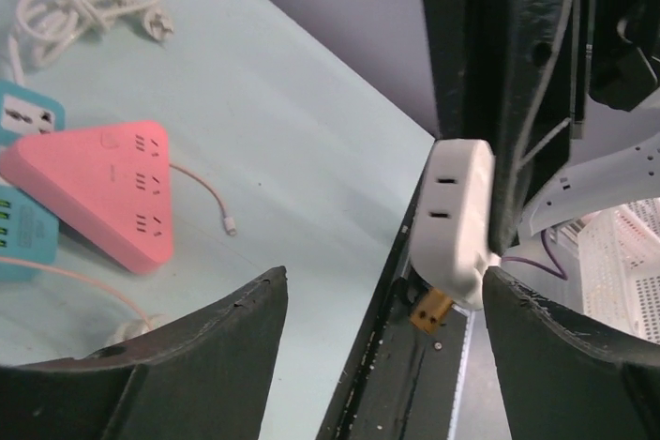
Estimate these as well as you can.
Q1. Versus the white power strip @ [453, 257], is the pink power strip @ [91, 171] further right or further left in the image?
A1. left

Q2. Which way, up or down in the image, would the pink power strip @ [91, 171] have to slide to end up at the white power strip @ [453, 257]?
A2. down

Q3. If the white power strip @ [453, 257] stays put, does the pink power strip @ [91, 171] need a nudge closer to the camera or farther from the camera to meet it?
A3. closer

